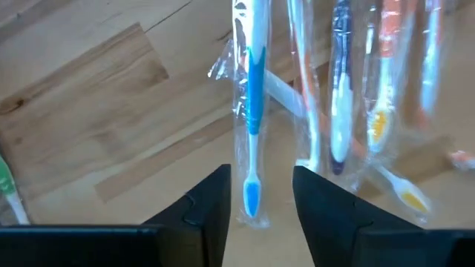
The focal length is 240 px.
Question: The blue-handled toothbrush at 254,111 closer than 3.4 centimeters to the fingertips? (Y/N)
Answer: N.

